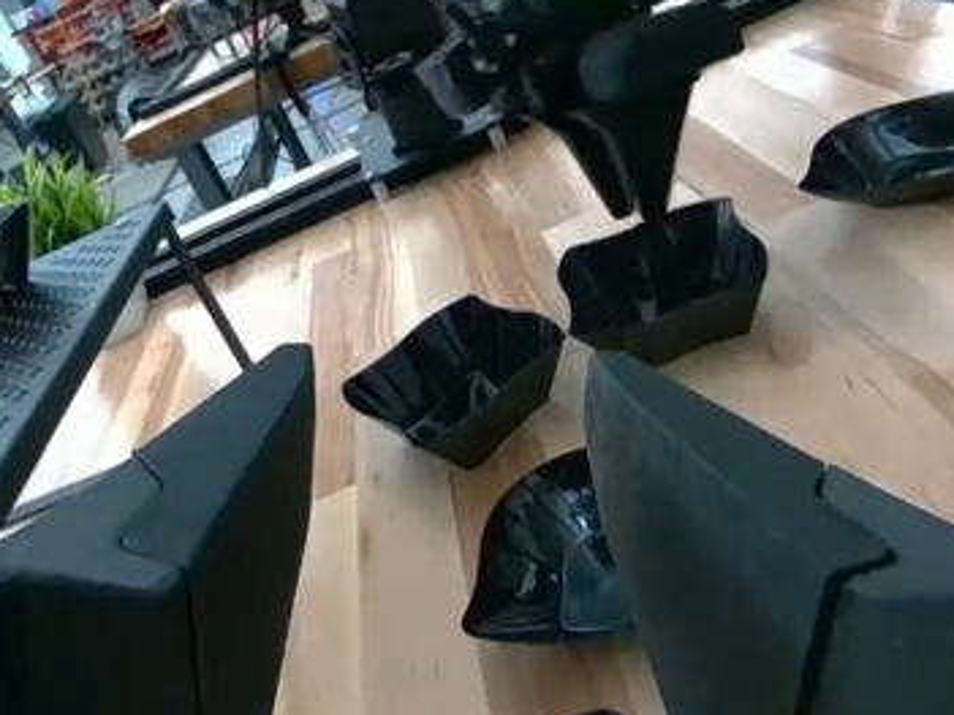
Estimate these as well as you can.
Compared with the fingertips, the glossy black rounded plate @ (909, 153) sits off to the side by 23.8 cm to the right.
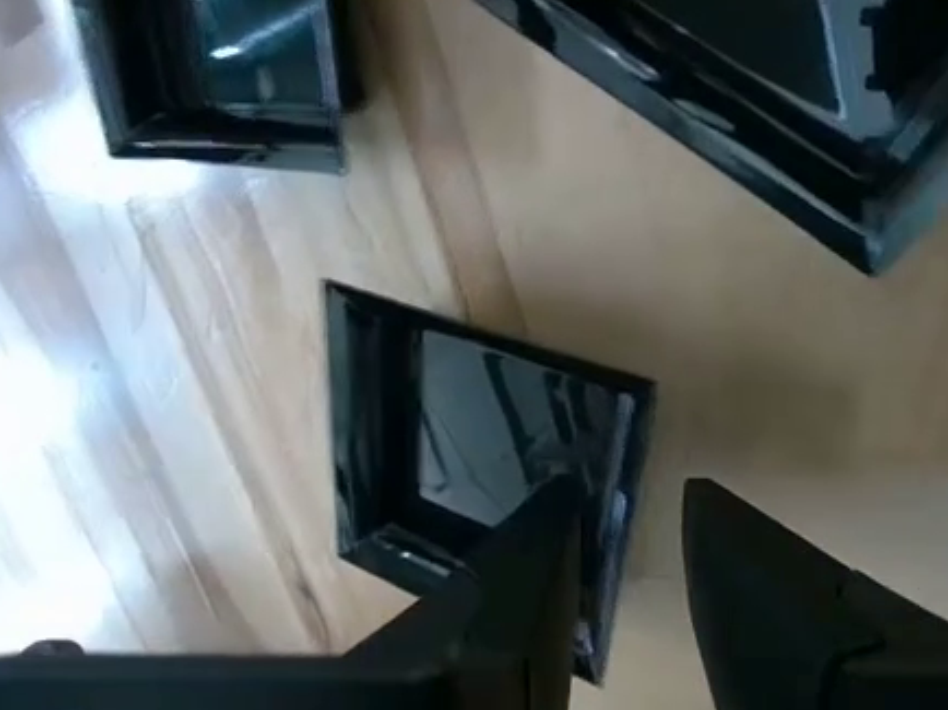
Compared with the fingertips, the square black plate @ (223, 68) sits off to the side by 7.5 cm to the left.
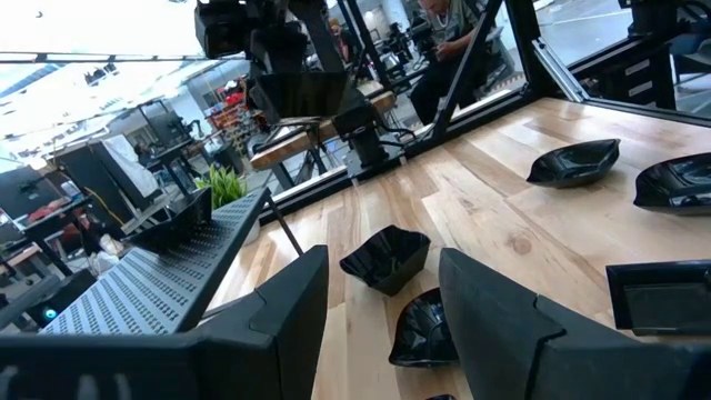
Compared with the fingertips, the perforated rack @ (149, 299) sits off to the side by 20.0 cm to the left.
